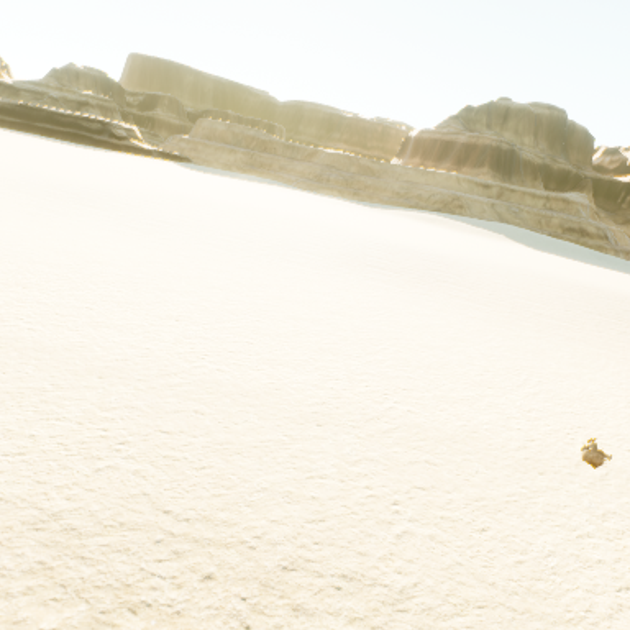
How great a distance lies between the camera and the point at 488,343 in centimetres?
1595

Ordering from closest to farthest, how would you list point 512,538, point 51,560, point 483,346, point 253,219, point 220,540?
point 51,560 → point 220,540 → point 512,538 → point 483,346 → point 253,219

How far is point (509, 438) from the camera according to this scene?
31.2ft

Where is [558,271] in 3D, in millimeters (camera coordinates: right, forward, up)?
(20896, 44560, 3666)

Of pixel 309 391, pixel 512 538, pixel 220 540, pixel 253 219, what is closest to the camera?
pixel 220 540

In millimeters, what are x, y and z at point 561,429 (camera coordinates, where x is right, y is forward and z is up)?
(5009, 10448, -2319)

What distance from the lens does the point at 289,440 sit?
7923mm

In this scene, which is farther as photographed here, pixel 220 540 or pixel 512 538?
pixel 512 538

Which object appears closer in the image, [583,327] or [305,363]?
[305,363]

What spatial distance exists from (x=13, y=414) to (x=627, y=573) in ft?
26.9

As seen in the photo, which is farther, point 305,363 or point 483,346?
point 483,346

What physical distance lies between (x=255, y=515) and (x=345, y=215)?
54.0 m

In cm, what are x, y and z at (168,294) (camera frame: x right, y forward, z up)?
(-395, 1433, 54)

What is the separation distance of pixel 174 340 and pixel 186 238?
43.5 feet

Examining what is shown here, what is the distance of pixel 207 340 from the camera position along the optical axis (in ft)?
37.6

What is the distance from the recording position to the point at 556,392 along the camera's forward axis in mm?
12628

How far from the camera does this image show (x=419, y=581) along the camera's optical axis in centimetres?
552

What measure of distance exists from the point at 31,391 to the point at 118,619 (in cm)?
453

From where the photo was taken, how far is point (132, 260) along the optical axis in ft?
57.2

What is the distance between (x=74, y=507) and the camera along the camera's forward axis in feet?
18.5

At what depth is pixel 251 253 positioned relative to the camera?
75.9 ft

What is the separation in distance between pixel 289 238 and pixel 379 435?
22.8 metres

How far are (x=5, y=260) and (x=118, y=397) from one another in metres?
8.69
